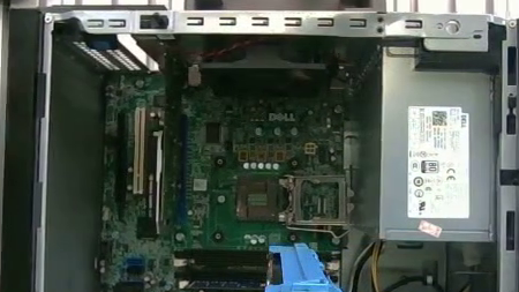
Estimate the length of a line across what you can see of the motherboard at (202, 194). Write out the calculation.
Real span ≈ 24.4 cm
Endpoints: (104, 191), (347, 200)
Apparent span = sqrt((347 - 104)^2 + (200 - 191)^2) = 243 px
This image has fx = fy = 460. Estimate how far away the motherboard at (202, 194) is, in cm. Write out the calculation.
Distance from the camera = focal length * real span / apparent span = 460 * 24.4 / 243 = 46.2 cm
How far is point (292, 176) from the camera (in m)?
0.459
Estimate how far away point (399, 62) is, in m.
0.321
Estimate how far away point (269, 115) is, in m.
0.462
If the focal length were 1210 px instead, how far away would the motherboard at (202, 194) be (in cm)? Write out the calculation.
Distance from the camera = focal length * real span / apparent span = 1210 * 24.4 / 243 = 121.5 cm
